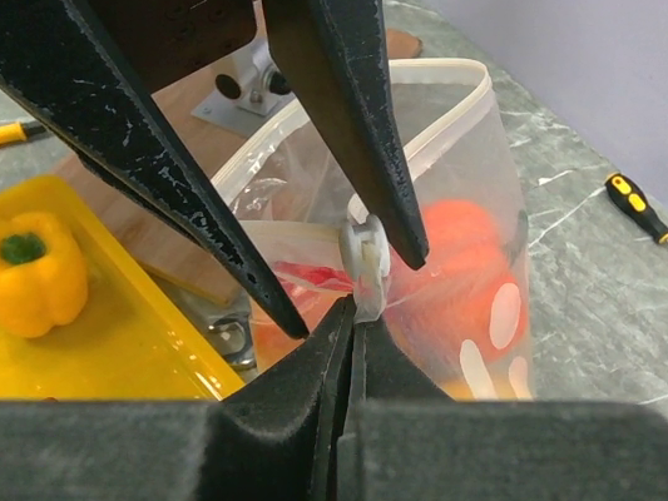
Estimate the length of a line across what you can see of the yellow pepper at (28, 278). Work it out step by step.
True size ~ 8.3 cm
Endpoints: (3, 222), (52, 329)
Size in the image = sqrt((52 - 3)**2 + (329 - 222)**2) = 118 px
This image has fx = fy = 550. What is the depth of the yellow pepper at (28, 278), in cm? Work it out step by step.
Depth = focal length * true size / size in the image = 550 * 8.3 / 118 = 38.7 cm
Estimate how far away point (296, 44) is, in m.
0.125
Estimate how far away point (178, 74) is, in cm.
15.0
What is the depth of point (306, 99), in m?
0.144
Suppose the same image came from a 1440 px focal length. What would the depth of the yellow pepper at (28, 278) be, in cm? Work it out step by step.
Depth = focal length * true size / size in the image = 1440 * 8.3 / 118 = 101.3 cm
